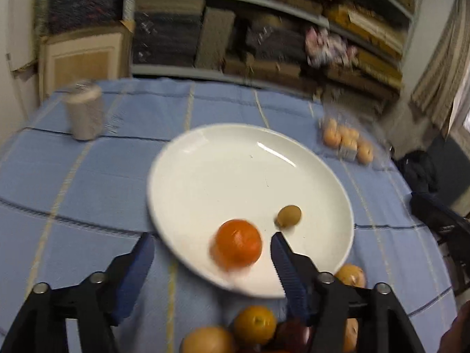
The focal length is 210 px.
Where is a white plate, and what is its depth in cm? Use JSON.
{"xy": [216, 174], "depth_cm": 28.8}
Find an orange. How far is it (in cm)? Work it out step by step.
Pixel: (235, 248)
Edge pixels: (236, 219), (236, 269)
Span in pixels = 269 - 219 = 50 px
True span ≈ 4.6 cm
Distance from the camera = focal length × true span / span in pixels = 210 × 4.6 / 50 = 19.3 cm
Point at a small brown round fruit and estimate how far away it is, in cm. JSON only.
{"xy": [289, 216], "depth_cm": 23.2}
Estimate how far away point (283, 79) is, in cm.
115.8
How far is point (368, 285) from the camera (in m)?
0.202
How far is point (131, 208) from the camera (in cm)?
23.6
